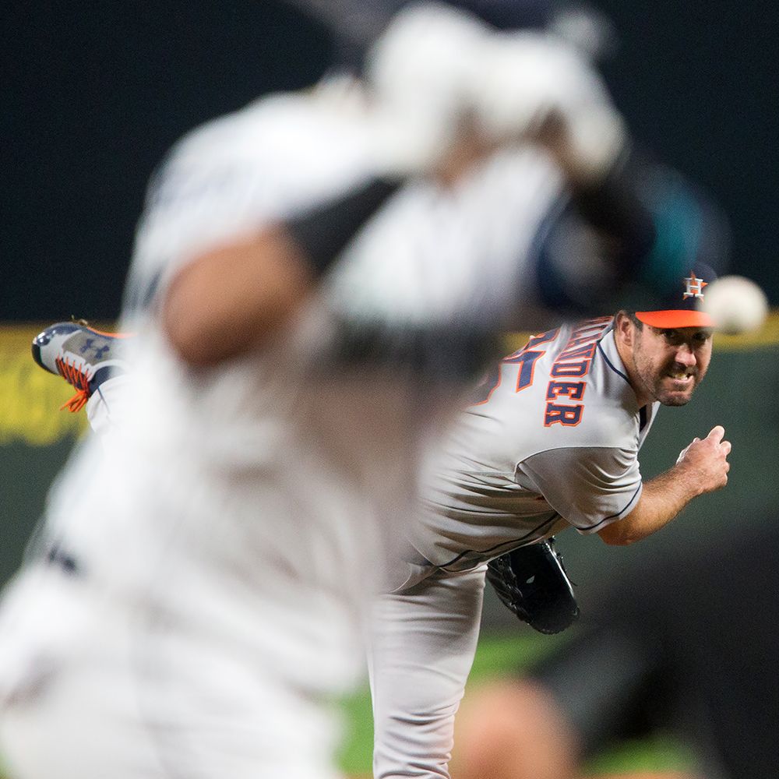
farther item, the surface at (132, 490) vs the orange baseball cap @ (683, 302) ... orange baseball cap @ (683, 302)
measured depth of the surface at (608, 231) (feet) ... 8.5
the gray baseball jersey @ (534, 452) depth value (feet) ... 13.6
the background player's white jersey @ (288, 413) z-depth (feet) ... 8.4
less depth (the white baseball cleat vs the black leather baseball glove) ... white baseball cleat
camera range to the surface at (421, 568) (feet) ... 14.2
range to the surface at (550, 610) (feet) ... 14.7
